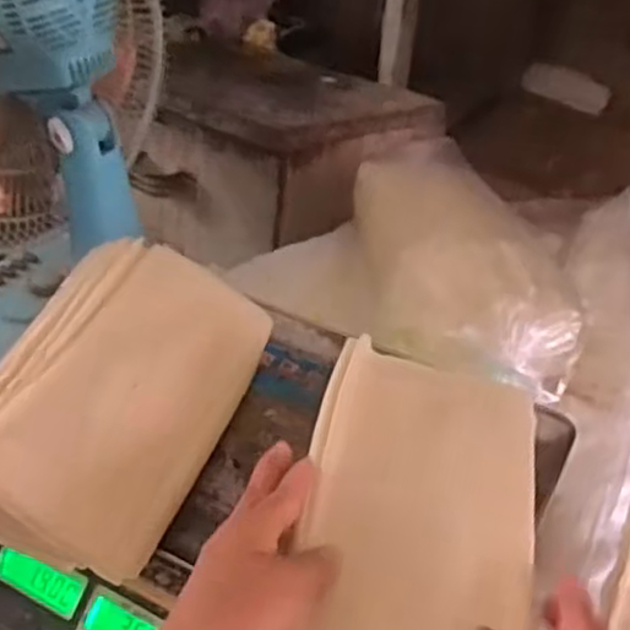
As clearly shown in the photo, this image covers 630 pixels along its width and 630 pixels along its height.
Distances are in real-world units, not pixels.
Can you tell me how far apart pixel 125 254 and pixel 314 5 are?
1.113 metres

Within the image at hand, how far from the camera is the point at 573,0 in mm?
1313

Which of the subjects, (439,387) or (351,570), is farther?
(439,387)

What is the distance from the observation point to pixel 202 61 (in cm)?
115.7

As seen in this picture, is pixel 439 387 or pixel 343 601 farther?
pixel 439 387

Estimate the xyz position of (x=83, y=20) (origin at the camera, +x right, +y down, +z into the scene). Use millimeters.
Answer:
(-179, -223, 672)

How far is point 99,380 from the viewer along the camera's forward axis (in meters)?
0.488

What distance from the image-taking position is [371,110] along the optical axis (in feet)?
3.137

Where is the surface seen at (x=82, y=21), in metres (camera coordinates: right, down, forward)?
(-0.180, -0.223, 0.672)

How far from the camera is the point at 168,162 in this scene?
101.1 cm

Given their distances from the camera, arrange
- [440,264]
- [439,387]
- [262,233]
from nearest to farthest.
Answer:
[439,387]
[440,264]
[262,233]

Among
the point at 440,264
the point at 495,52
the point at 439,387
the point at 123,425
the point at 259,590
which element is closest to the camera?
the point at 259,590

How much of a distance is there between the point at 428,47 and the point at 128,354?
3.532 feet

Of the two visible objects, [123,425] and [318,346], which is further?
[318,346]

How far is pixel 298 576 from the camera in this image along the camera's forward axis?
0.374m

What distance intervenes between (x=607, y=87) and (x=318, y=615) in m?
1.124

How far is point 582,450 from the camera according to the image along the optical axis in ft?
2.150

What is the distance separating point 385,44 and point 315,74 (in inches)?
3.85

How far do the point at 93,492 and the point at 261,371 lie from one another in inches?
7.42

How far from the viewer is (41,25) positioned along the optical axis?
653 mm

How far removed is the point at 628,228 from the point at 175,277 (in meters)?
0.421

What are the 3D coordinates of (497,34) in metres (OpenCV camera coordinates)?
(0.269, -0.416, 1.395)

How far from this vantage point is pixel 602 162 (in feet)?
4.087
